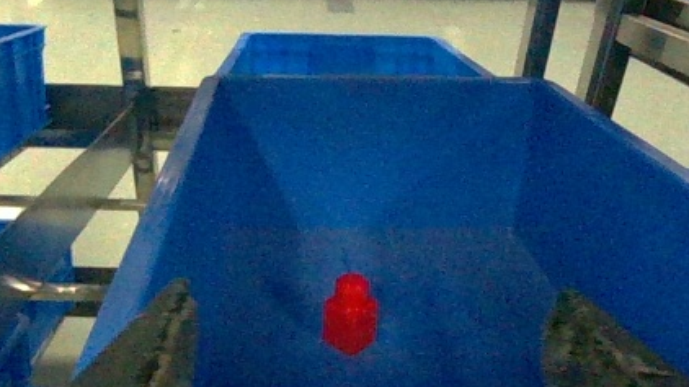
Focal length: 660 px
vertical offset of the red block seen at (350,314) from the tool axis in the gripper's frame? down: 28.6 cm
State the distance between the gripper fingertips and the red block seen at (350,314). 41.0 cm
